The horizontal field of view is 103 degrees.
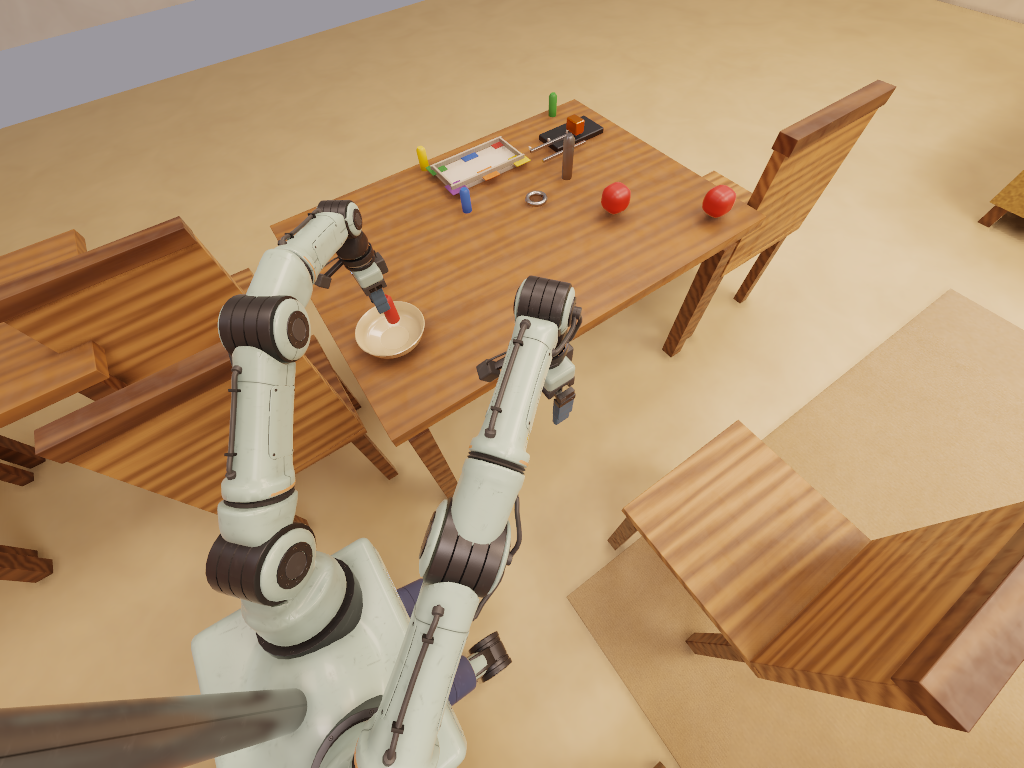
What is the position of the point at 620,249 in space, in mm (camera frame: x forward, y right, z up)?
(1230, 327, 405)

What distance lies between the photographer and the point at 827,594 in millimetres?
947

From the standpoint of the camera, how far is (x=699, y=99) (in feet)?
10.025

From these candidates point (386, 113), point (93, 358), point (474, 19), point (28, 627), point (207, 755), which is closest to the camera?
point (207, 755)

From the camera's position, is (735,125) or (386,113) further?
(386,113)

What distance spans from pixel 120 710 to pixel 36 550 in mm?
2085

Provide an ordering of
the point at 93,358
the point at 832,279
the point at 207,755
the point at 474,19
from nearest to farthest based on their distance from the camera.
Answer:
the point at 207,755
the point at 93,358
the point at 832,279
the point at 474,19

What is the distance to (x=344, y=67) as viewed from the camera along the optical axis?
3.620m

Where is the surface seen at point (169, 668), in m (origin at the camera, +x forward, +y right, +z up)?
(1.367, -1.147, -0.952)

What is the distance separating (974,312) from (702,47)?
3020 millimetres

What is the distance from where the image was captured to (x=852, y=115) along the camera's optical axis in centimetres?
119.7

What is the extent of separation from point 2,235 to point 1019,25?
7.817 metres

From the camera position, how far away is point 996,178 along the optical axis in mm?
2436

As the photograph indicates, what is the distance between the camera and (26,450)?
1.725 meters

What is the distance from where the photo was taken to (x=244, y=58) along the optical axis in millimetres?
3818

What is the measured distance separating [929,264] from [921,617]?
2.340m

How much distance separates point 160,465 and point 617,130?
1781 millimetres

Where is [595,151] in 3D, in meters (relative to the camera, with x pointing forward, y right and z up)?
(1.497, 0.306, 0.852)

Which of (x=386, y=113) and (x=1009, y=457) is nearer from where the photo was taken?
(x=1009, y=457)

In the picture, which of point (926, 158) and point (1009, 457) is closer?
point (1009, 457)

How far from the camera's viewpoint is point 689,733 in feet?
3.981

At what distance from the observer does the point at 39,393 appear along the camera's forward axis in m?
1.037

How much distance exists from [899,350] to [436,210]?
2.111m
